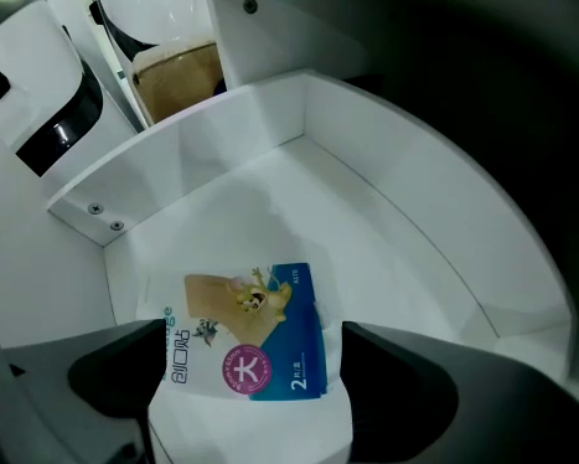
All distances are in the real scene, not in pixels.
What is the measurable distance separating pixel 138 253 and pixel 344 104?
0.250 meters

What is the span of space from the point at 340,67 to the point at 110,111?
62.0 cm

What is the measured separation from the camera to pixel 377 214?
17.2cm

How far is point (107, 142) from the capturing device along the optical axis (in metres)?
0.343

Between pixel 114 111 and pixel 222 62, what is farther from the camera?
pixel 114 111

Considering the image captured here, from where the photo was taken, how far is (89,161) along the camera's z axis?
31.5 cm

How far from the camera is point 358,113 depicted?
155 mm

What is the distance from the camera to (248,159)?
19.7 cm

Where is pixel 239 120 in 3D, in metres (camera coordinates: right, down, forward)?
(-0.043, -0.107, 0.159)

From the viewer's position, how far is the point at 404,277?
0.469ft

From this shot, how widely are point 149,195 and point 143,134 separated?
58 mm

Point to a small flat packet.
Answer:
[249,344]

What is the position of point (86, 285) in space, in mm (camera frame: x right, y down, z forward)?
(-171, 49, 98)

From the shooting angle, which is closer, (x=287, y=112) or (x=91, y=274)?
(x=91, y=274)

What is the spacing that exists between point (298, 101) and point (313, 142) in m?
0.054

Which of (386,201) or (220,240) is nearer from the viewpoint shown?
(220,240)

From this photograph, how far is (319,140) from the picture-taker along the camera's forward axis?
0.220m

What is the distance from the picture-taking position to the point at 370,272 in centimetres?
14.6

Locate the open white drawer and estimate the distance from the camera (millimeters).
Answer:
(384, 227), 165 millimeters
